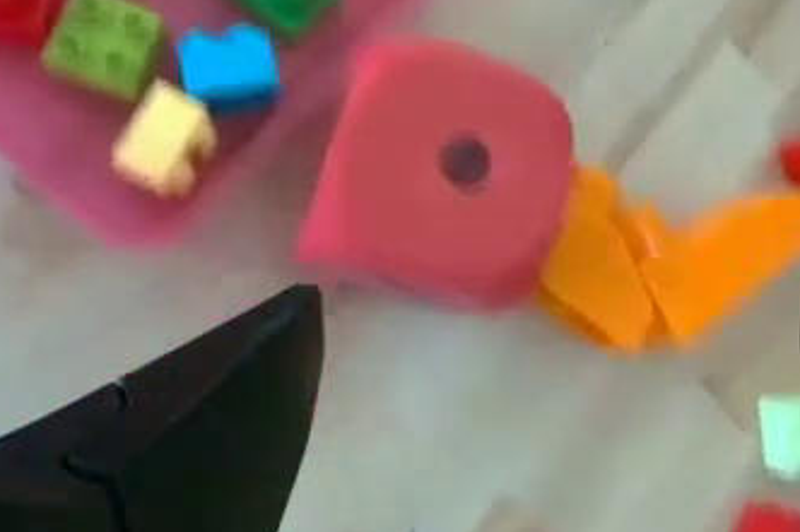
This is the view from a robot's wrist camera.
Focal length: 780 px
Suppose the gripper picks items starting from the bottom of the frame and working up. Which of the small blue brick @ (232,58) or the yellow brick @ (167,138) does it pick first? The yellow brick
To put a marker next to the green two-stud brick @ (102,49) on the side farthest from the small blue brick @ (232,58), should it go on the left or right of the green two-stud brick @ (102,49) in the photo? Left
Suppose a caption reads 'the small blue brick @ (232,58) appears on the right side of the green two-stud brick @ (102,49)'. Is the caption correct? Yes
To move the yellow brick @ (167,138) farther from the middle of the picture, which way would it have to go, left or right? Left
